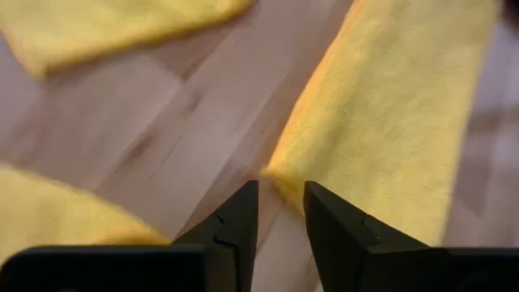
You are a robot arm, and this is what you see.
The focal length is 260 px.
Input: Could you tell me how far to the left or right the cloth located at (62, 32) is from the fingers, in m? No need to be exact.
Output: left by 0.11 m
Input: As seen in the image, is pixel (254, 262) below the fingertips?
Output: yes
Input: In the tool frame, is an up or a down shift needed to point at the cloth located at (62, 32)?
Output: up
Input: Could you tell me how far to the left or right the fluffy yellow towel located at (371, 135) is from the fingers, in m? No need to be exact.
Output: right by 0.07 m
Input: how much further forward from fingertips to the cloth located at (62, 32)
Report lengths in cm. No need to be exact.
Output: 4 cm
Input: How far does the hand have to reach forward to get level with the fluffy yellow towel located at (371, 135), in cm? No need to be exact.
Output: 8 cm
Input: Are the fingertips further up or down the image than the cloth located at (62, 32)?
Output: down
